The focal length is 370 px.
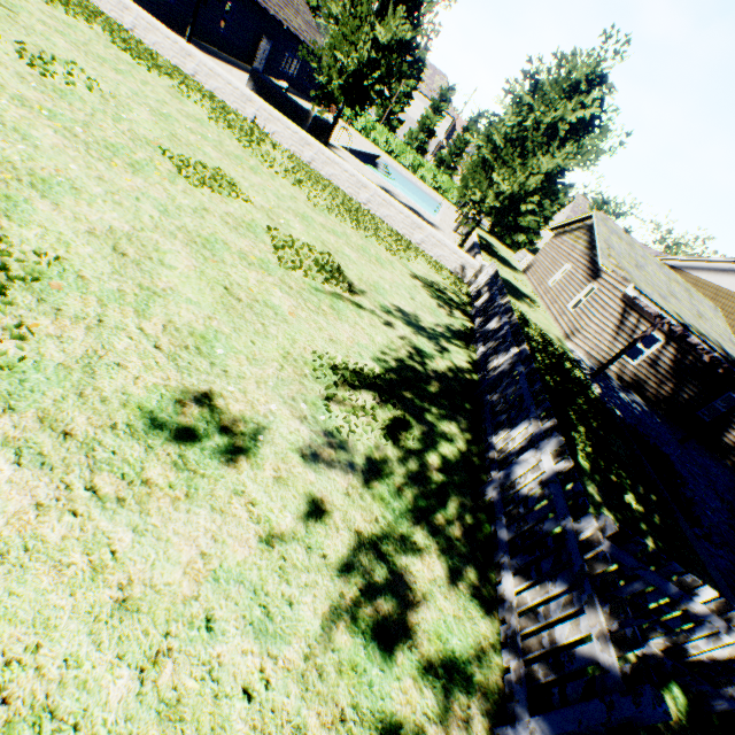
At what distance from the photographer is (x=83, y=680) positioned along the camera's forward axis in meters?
1.86

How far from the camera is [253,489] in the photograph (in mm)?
3127

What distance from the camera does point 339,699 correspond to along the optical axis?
2.40m

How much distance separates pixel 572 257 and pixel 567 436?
61.8ft

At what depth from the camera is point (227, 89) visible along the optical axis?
13.1m

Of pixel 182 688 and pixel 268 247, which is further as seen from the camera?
pixel 268 247

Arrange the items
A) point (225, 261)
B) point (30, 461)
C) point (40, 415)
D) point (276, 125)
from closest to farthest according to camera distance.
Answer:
point (30, 461) → point (40, 415) → point (225, 261) → point (276, 125)

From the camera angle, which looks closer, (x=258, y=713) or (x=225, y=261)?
(x=258, y=713)

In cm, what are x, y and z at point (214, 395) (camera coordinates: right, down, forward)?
(-151, 28, 361)

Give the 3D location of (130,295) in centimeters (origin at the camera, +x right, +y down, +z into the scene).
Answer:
(-255, -77, 395)

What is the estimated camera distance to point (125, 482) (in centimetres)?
262

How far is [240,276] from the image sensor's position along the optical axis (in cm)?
548

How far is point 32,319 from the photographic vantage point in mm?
3119

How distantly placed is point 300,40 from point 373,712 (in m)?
39.8

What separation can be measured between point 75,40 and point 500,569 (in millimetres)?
14296

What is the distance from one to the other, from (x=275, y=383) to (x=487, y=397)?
4021 millimetres

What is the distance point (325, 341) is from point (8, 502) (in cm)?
381

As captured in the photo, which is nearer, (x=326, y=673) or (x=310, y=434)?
(x=326, y=673)

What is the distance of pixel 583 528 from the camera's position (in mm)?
3295

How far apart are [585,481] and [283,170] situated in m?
11.4

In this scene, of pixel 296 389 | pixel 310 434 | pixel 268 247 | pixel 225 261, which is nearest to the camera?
pixel 310 434

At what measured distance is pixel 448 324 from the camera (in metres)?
9.38

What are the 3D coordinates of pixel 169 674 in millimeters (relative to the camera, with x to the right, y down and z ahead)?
(-1104, 1713, 2049)
